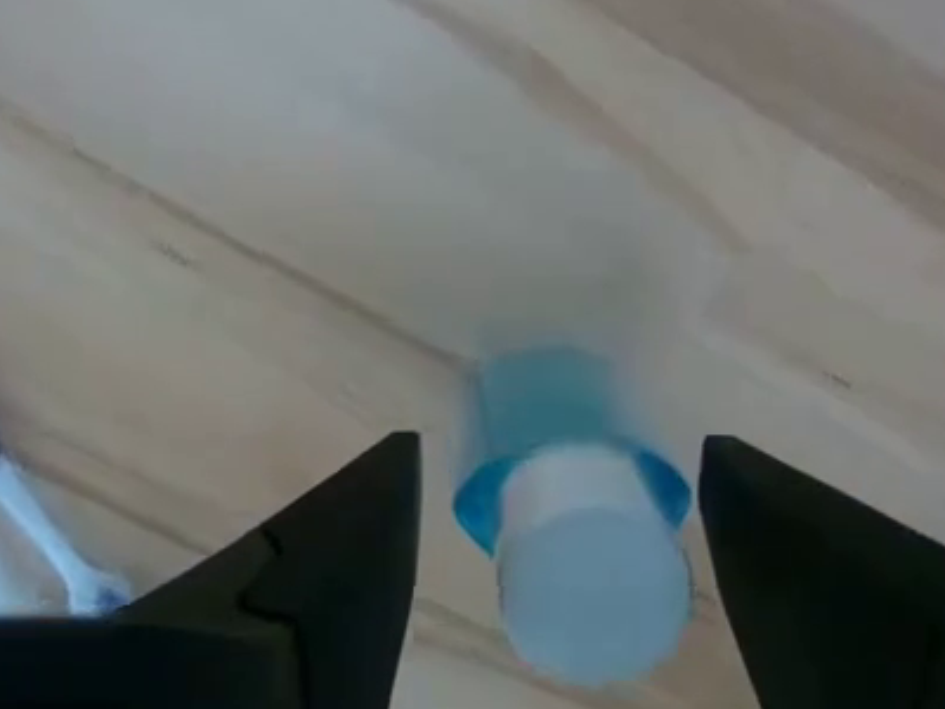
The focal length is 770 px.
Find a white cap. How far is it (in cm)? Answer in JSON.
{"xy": [596, 592], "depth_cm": 8.8}
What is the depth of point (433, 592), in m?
0.188
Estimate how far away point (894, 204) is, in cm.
17.0
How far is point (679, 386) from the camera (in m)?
0.178
